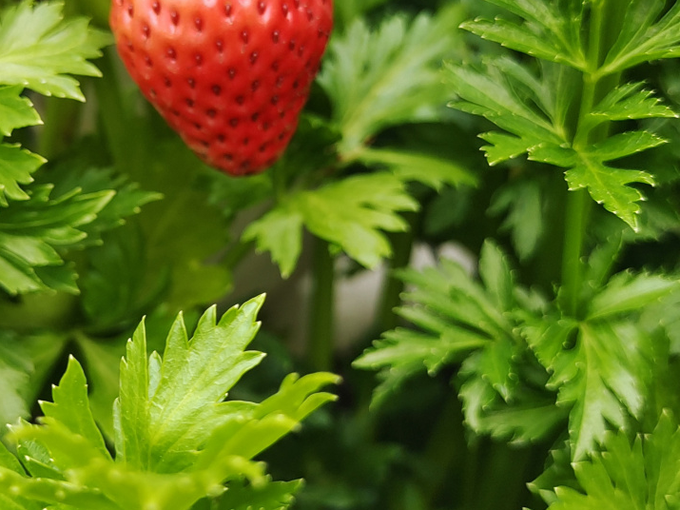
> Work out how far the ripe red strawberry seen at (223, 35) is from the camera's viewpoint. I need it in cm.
18
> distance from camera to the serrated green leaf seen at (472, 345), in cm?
18
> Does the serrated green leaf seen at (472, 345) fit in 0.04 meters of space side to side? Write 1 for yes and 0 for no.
1
